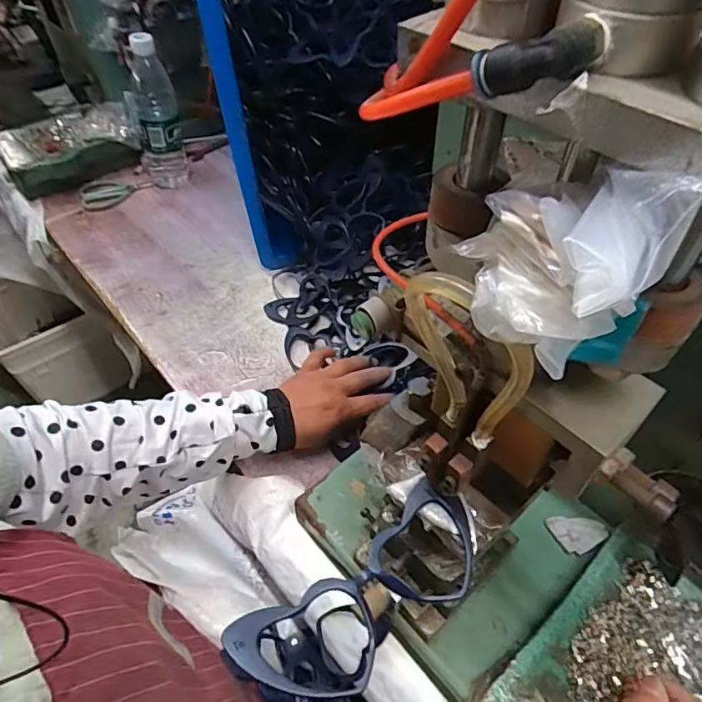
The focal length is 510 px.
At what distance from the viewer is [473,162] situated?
0.214m

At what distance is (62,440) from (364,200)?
44.0 centimetres

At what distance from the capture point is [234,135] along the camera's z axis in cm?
63.1

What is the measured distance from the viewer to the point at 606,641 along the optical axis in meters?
0.365

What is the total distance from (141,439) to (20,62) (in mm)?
841

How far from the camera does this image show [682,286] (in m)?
0.177

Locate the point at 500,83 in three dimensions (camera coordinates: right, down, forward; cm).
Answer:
(4.2, -7.6, 14.5)

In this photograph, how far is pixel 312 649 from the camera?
0.490 m

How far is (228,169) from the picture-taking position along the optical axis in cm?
90.5

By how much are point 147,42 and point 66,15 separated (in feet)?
0.603

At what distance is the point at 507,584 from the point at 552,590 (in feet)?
0.115

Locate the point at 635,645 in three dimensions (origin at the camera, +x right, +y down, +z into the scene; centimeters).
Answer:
(20.3, 21.0, 36.5)

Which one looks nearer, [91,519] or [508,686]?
[508,686]

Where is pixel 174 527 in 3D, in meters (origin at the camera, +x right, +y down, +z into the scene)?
(-0.204, 0.204, 0.592)

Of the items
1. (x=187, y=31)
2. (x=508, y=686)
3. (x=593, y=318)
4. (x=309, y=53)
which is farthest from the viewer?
(x=187, y=31)

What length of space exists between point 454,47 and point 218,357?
1.715 ft

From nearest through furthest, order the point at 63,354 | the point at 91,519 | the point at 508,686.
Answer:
the point at 508,686, the point at 91,519, the point at 63,354

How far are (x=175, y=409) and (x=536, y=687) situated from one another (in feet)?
1.156

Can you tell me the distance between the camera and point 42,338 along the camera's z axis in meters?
1.224

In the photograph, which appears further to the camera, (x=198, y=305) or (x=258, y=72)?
(x=198, y=305)

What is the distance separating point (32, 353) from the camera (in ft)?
4.043

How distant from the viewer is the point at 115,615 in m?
0.291

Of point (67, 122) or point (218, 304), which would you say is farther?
point (67, 122)
